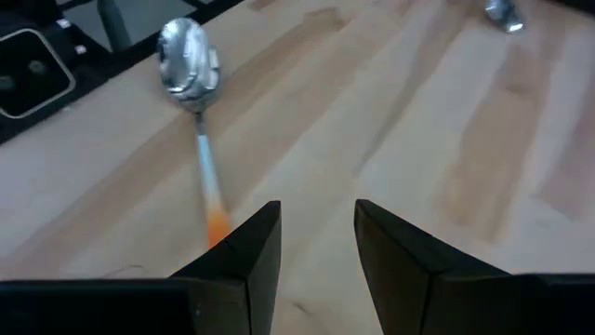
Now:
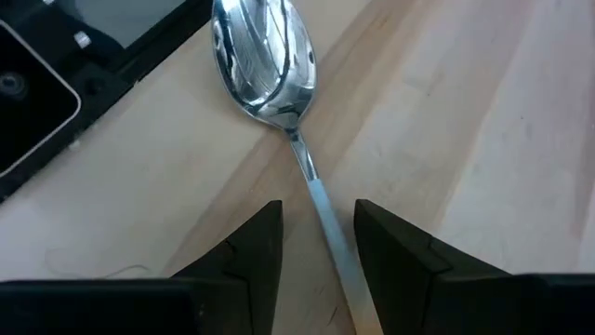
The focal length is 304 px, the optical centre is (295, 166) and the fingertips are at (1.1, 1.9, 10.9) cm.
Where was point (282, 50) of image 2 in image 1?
[194, 61]
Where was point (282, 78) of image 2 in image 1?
[193, 78]
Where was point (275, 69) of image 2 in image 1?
[188, 71]
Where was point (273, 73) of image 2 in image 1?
[186, 73]
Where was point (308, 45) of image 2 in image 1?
[214, 62]
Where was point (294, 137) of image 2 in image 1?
[198, 117]
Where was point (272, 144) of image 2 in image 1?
[184, 121]
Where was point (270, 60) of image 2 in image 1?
[187, 66]
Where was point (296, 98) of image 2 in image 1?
[199, 92]
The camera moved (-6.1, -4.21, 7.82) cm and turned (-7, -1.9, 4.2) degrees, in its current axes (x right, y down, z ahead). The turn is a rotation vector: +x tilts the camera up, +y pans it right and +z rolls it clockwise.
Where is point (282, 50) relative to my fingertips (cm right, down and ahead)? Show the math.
Same point in image 1: (194, 61)
Lens distortion: small
Corrected for the turn = (194, 61) rotated by (7, 1.9, -4.2) degrees = (191, 27)
Shift in x = 191 - 282 = -91 px
Pixels from centre = 191 - 295 = -104 px
Depth = (focal length × move right - pixels from centre × move ahead) / shift = (304 × (-6.1) - (-104) × 7.82) / (-91) = (-1854.4 - (-813.28)) / (-91) = -1041.12 / (-91) = 11.4 cm
Right of the camera = (x - centre x) × depth / focal length = (282 - 295) × 11.4 / 304 = -0.5 cm
Down from the camera = (y - centre y) × depth / focal length = (50 - 166) × 11.4 / 304 = -4.4 cm
From the fingertips = (right, down, depth) - fingertips = (-0.5, -4.4, 11.4) - (1.1, 1.9, 10.9) = (-1.6, -6.3, 0.5) cm
Would the fingertips close on that exact spot? no
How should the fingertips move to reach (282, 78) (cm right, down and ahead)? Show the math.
Same point in image 1: (193, 78)
Lens distortion: small
Corrected for the turn = (193, 78) rotated by (7, 1.9, -4.2) degrees = (192, 45)
Shift in x = 192 - 282 = -90 px
Pixels from centre = 192 - 295 = -103 px
Depth = (focal length × move right - pixels from centre × move ahead) / shift = (304 × (-6.1) - (-103) × 7.82) / (-90) = (-1854.4 - (-805.46)) / (-90) = -1048.94 / (-90) = 11.7 cm
Right of the camera = (x - centre x) × depth / focal length = (282 - 295) × 11.7 / 304 = -0.5 cm
Down from the camera = (y - centre y) × depth / focal length = (78 - 166) × 11.7 / 304 = -3.4 cm
From the fingertips = (right, down, depth) - fingertips = (-0.5, -3.4, 11.7) - (1.1, 1.9, 10.9) = (-1.6, -5.3, 0.8) cm
Would the fingertips close on that exact spot? no
